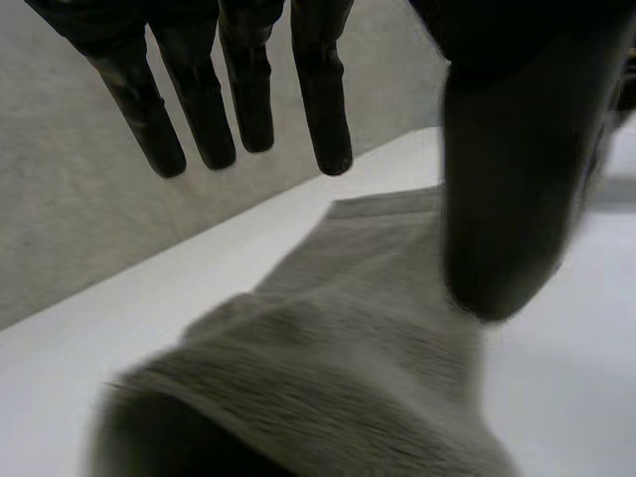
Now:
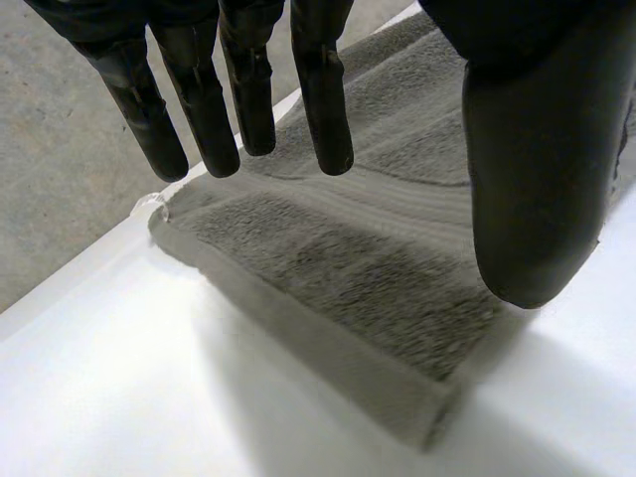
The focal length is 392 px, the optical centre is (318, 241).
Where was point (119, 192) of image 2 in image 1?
[2, 303]
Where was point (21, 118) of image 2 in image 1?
out of view
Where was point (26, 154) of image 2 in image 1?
out of view
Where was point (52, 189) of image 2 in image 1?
out of view
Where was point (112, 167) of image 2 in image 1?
[2, 279]
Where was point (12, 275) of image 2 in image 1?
out of view
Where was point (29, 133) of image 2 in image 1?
out of view
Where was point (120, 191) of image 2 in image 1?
[4, 302]
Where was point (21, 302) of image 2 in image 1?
out of view
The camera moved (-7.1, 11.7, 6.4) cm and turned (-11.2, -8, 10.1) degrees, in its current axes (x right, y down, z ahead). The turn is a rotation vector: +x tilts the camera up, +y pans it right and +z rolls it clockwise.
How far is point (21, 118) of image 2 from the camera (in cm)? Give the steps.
Match in image 1: out of view, so can't triangulate
Depth ~ 49.0 cm
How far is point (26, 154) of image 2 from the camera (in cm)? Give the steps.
Match in image 1: out of view, so can't triangulate
Depth ~ 50.0 cm
